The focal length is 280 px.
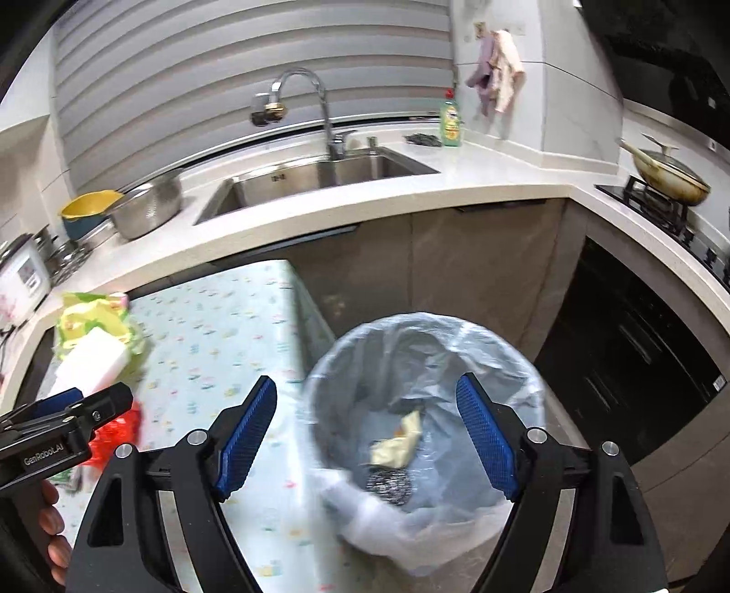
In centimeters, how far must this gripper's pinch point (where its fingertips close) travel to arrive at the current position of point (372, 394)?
29.4

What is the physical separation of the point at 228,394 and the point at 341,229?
34.9 cm

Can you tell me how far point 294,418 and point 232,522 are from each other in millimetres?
124

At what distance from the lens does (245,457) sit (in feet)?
0.253

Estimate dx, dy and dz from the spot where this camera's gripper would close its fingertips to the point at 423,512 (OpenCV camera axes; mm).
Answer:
(46, 134, 58)

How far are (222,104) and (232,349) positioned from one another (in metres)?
0.915

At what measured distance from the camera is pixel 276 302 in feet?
1.282

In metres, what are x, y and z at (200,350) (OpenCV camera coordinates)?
(-0.224, 0.058, 0.332)

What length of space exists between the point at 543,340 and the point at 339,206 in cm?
87.7

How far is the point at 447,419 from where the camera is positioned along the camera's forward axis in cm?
42.3

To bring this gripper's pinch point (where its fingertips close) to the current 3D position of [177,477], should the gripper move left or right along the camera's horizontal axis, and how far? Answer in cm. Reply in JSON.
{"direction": "left", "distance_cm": 5.2}

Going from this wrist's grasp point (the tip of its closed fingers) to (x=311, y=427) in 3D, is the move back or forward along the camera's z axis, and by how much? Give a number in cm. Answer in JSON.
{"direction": "forward", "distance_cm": 10.8}

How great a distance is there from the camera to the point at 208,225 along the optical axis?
0.498 m

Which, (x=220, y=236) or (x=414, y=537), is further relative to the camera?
(x=220, y=236)

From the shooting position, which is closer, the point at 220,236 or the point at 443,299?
the point at 220,236

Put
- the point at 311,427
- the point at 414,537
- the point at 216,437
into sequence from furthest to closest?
the point at 311,427, the point at 414,537, the point at 216,437

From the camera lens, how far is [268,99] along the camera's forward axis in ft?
1.767

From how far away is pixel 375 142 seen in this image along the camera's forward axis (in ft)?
2.714

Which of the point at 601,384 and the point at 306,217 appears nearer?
the point at 306,217

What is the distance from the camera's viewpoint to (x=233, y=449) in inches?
2.77

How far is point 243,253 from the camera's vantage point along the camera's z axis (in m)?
0.479

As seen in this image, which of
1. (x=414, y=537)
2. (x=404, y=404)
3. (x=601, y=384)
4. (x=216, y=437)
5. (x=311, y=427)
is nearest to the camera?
(x=216, y=437)

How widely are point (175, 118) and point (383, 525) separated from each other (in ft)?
3.924

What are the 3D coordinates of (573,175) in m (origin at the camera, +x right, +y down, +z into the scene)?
(0.657, -0.417, 0.648)

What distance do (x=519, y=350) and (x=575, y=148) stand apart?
829 mm

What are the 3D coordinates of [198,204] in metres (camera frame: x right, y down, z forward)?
(-0.463, -0.283, 0.641)

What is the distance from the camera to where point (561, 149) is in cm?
64.5
